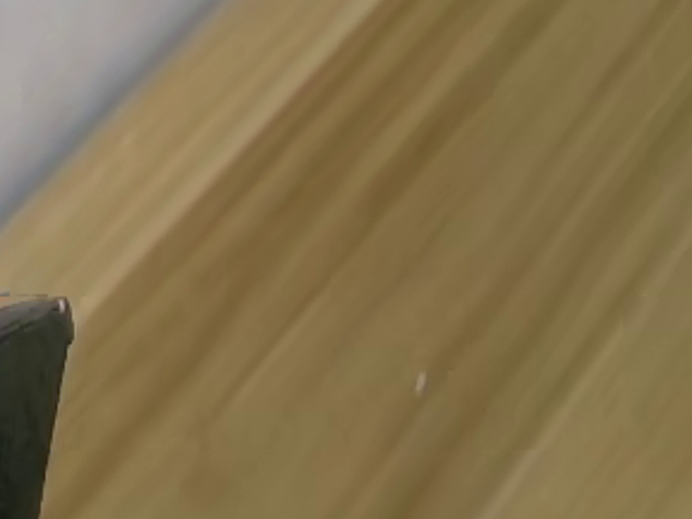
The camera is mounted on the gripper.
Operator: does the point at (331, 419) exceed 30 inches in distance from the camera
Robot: nope
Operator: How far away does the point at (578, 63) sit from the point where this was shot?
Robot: about 13.3 inches
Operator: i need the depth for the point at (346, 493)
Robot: about 11.1 inches
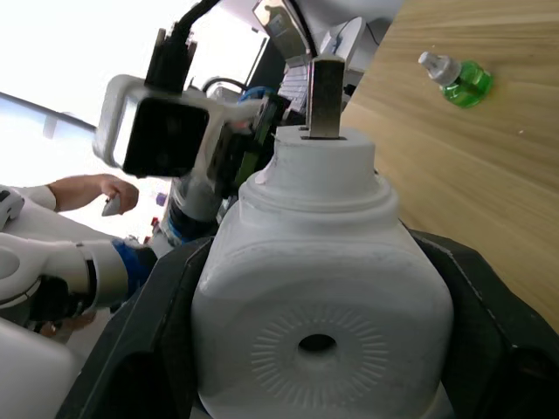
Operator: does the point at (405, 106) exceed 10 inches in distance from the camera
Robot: yep
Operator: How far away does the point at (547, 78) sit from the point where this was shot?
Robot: about 12.0 inches
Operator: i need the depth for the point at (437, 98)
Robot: about 17.0 inches
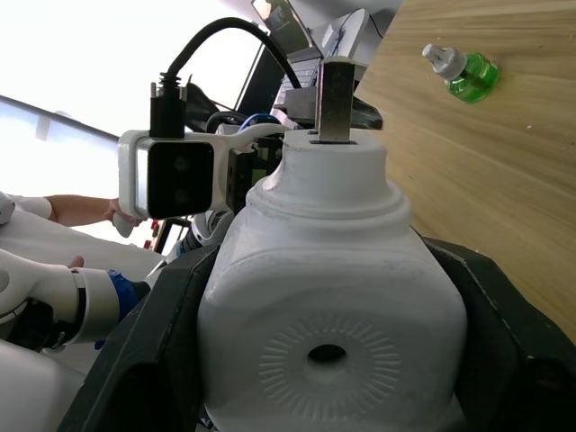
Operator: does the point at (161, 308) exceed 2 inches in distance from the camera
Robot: yep
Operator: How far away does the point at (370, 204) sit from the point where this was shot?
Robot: about 2.8 inches
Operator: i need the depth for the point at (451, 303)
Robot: about 2.7 inches
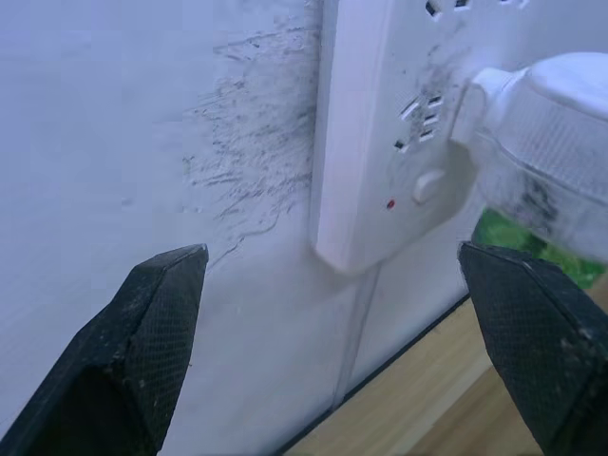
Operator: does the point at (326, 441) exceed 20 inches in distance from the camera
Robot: nope
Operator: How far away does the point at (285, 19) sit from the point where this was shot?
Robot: about 4.5 inches
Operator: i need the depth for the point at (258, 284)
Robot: about 6.9 inches
